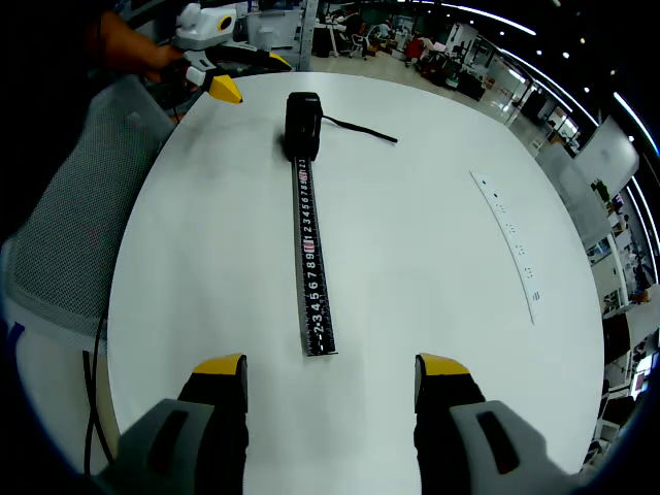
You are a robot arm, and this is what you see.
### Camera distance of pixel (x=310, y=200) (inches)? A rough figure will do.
9 inches, roughly.

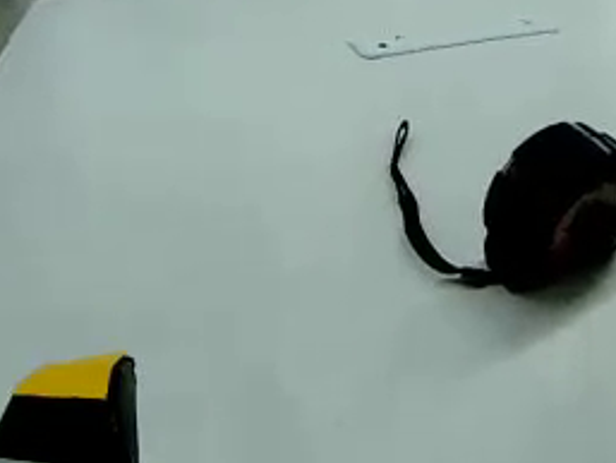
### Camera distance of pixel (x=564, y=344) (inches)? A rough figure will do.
9 inches, roughly.

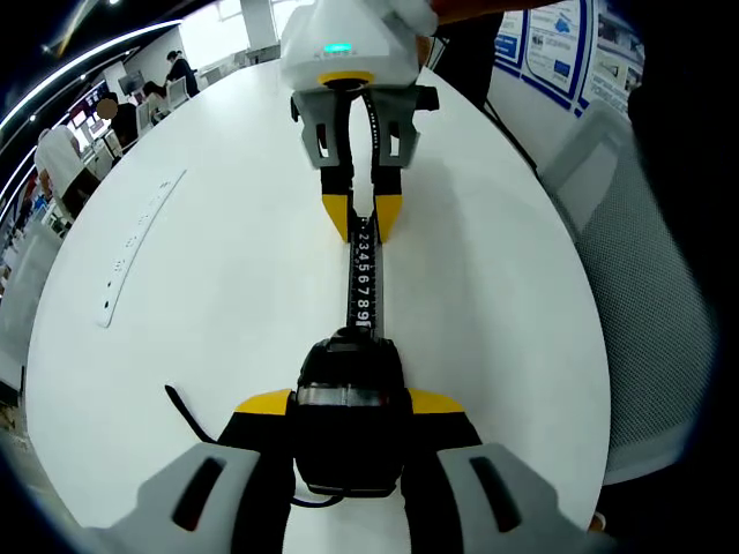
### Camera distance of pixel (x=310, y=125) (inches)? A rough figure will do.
6 inches, roughly.

